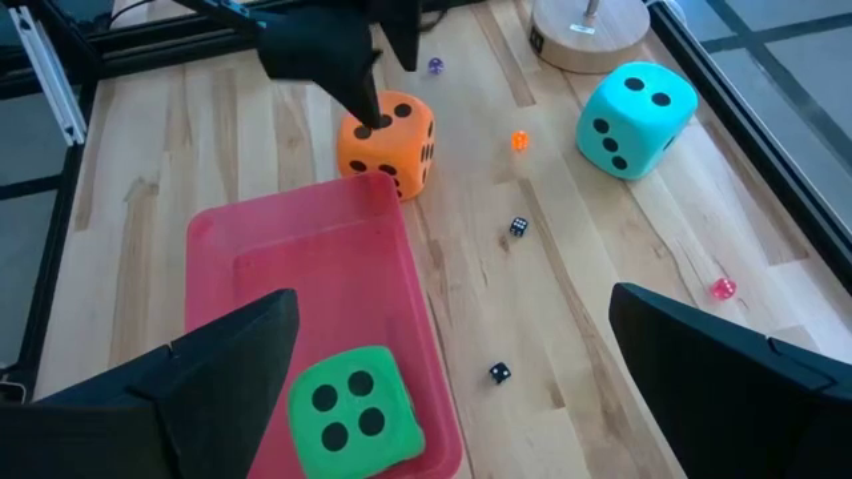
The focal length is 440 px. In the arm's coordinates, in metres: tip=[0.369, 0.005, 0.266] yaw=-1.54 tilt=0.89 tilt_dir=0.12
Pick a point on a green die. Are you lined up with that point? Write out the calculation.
Green die: pixel (356, 431)
Where the gripper would land if lowered straight down: (476, 433)
Offset right in the picture ≈ -0.077 m
Offset up in the picture ≈ -0.007 m
Picture right, in the arm's axes = (cos(yaw), sin(yaw)) = (cos(-1.54), sin(-1.54)) = (0.031, -1.000)
Picture up, in the arm's axes = (-sin(yaw), cos(yaw)) = (1.000, 0.031)
Move = offset right × picture right + offset up × picture up = -0.077 × (0.031, -1.000) + (-0.007) × (1.000, 0.031) = (-0.009, 0.077) m
Goal = tip + move = (0.369, 0.005) + (-0.009, 0.077) = (0.360, 0.082) m
Length of the move = √((-0.009)² + 0.077²) = 0.078 m
Lined up (within 0.02 m)? 0.078 ≥ 0.02, so no
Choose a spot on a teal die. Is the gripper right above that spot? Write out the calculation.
Teal die: pixel (643, 101)
Where the gripper would land if lowered straight down: (476, 433)
Offset right in the picture ≈ 0.169 m
Offset up in the picture ≈ 0.267 m
Picture right, in the arm's axes = (cos(yaw), sin(yaw)) = (cos(-1.54), sin(-1.54)) = (0.031, -1.000)
Picture up, in the arm's axes = (-sin(yaw), cos(yaw)) = (1.000, 0.031)
Move = offset right × picture right + offset up × picture up = 0.169 × (0.031, -1.000) + 0.267 × (1.000, 0.031) = (0.272, -0.161) m
Goal = tip + move = (0.369, 0.005) + (0.272, -0.161) = (0.641, -0.156) m
Length of the move = √(0.272² + (-0.161)²) = 0.316 m
Lined up (within 0.02 m)? 0.316 ≥ 0.02, so no
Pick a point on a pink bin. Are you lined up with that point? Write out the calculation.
Pink bin: pixel (312, 240)
Where the gripper would land if lowered straight down: (476, 433)
Offset right in the picture ≈ -0.155 m
Offset up in the picture ≈ 0.181 m
Picture right, in the arm's axes = (cos(yaw), sin(yaw)) = (cos(-1.54), sin(-1.54)) = (0.031, -1.000)
Picture up, in the arm's axes = (-sin(yaw), cos(yaw)) = (1.000, 0.031)
Move = offset right × picture right + offset up × picture up = -0.155 × (0.031, -1.000) + 0.181 × (1.000, 0.031) = (0.176, 0.161) m
Goal = tip + move = (0.369, 0.005) + (0.176, 0.161) = (0.545, 0.166) m
Length of the move = √(0.176² + 0.161²) = 0.239 m
Lined up (within 0.02 m)? 0.239 ≥ 0.02, so no
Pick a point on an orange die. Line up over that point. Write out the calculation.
Orange die: pixel (392, 151)
Where the gripper would land if lowered straight down: (476, 433)
Offset right in the picture ≈ -0.060 m
Offset up in the picture ≈ 0.224 m
Picture right, in the arm's axes = (cos(yaw), sin(yaw)) = (cos(-1.54), sin(-1.54)) = (0.031, -1.000)
Picture up, in the arm's axes = (-sin(yaw), cos(yaw)) = (1.000, 0.031)
Move = offset right × picture right + offset up × picture up = -0.060 × (0.031, -1.000) + 0.224 × (1.000, 0.031) = (0.222, 0.067) m
Goal = tip + move = (0.369, 0.005) + (0.222, 0.067) = (0.591, 0.072) m
Length of the move = √(0.222² + 0.067²) = 0.232 m
Lined up to begin with (within 0.02 m)? 0.232 ≥ 0.02, so no
